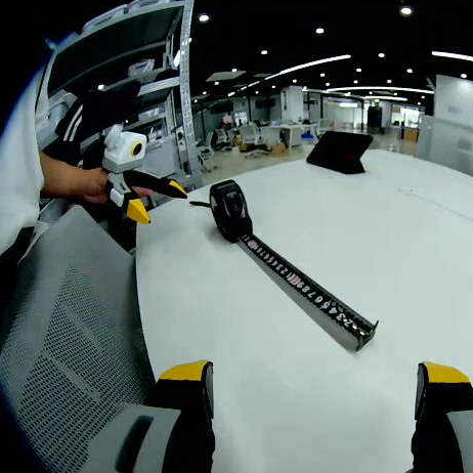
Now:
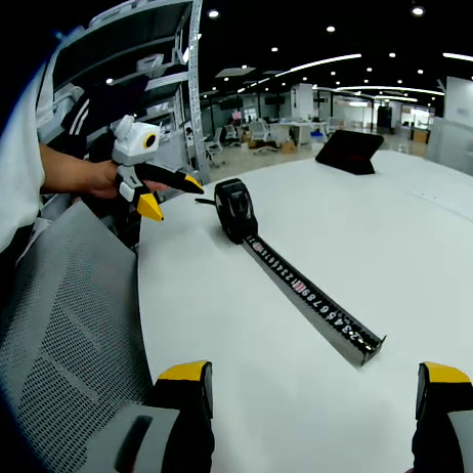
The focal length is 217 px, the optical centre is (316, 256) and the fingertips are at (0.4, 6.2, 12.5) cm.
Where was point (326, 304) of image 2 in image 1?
[320, 294]
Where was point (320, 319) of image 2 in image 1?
[315, 309]
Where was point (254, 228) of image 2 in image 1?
[249, 227]
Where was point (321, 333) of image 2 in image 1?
[316, 321]
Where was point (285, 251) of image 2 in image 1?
[279, 248]
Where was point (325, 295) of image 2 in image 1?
[319, 286]
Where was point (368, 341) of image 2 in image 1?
[362, 327]
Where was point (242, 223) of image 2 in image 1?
[237, 222]
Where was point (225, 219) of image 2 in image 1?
[220, 219]
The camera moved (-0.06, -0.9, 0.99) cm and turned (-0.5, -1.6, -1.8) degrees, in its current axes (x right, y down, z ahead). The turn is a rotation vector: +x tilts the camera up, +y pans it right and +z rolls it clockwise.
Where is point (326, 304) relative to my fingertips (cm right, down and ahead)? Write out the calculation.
Match in image 1: (320, 294)
Lens distortion: small
Without the rotation = (320, 294) rotated by (0.5, 1.6, 1.8) degrees = (325, 292)
Shift in y = 292 − 304 = -12 px
Pixels from centre = 292 − 256 = 36 px
Depth = (focal length × move down − pixels from centre × move ahead) ÷ shift = (217 × (-0.9) − 36 × 0.99) ÷ (-12) = (-195.3 − 35.64) ÷ (-12) = -230.94 ÷ (-12) = 19.2 cm
Right of the camera = (x − centre x) × depth ÷ focal length = (326 − 316) × 19.2 ÷ 217 = 0.9 cm
Down from the camera = (y − centre y) × depth ÷ focal length = (304 − 256) × 19.2 ÷ 217 = 4.2 cm
From the fingertips = (right, down, depth) − fingertips = (0.9, 4.2, 19.2) − (0.4, 6.2, 12.5) = (0.5, -2.0, 6.7) cm
Between the fingers? no
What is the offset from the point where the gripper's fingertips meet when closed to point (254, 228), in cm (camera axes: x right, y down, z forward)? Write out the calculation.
Match in image 1: (249, 227)
Lens distortion: small
Without the rotation = (249, 227) rotated by (0.5, 1.6, 1.8) degrees = (256, 223)
Shift in y = 223 − 228 = -5 px, too small to triangulate
Depth ≈ 30.3 cm
Right of the camera ≈ -8.9 cm
Down from the camera ≈ -4.0 cm
From the fingertips = (right, down, depth) − fingertips = (-8.9, -4.0, 30.3) − (0.4, 6.2, 12.5) = (-9.3, -10.2, 17.8) cm
Between the fingers? no
